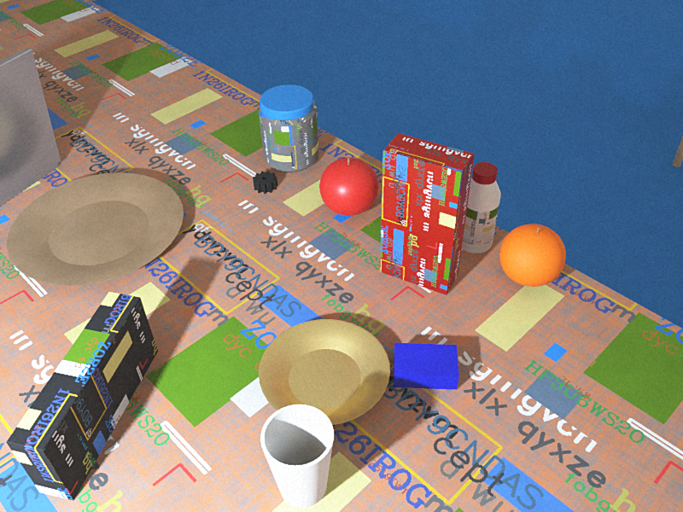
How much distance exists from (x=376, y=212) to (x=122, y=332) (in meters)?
0.411

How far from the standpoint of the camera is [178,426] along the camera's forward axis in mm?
727

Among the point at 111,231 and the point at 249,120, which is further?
the point at 249,120

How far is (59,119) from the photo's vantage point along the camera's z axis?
3.862ft

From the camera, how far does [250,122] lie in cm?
115.8

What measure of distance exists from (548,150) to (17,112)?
2.005m

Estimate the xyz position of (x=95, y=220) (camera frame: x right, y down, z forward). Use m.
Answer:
(-0.352, -0.051, 0.972)

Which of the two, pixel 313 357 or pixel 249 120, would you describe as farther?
pixel 249 120

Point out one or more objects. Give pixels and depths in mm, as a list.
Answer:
- jar [288,128]: 991 mm
- plate [325,369]: 772 mm
- box [423,211]: 785 mm

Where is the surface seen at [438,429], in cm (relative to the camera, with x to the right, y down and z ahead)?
(10.2, 18.3, 71.7)

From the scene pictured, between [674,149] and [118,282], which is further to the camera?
[674,149]

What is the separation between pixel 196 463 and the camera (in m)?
0.694

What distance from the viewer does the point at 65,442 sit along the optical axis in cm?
63.7

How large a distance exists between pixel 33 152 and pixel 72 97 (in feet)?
0.837

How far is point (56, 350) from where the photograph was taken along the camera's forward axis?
80.6 cm

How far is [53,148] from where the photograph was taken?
3.434 feet

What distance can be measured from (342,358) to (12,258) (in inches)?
18.34

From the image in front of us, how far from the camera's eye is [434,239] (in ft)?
2.638
